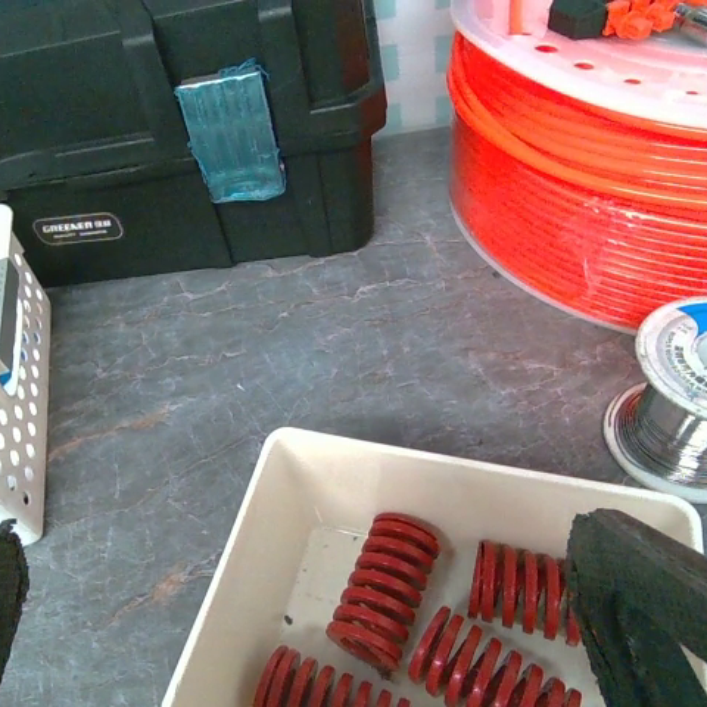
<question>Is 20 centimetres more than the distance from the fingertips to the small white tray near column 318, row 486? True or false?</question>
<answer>True</answer>
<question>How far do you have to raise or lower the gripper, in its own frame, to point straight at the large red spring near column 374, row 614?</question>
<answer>10.7 centimetres down</answer>
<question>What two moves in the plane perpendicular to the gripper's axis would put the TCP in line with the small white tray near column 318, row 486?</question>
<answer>1.5 centimetres right; 8.6 centimetres down</answer>
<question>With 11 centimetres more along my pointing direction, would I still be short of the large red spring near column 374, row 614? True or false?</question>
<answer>False</answer>
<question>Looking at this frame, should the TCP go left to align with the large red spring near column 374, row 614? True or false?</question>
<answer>False</answer>
